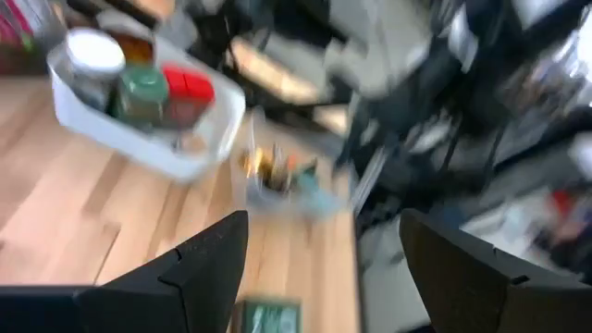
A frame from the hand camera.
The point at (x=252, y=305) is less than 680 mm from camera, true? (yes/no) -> Yes
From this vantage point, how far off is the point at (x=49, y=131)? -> Around 329 mm
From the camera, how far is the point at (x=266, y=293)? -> Around 396 mm
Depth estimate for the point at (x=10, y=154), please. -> Around 297 mm
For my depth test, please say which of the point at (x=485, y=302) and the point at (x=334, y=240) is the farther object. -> The point at (x=334, y=240)
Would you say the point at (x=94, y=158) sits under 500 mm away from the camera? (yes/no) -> Yes
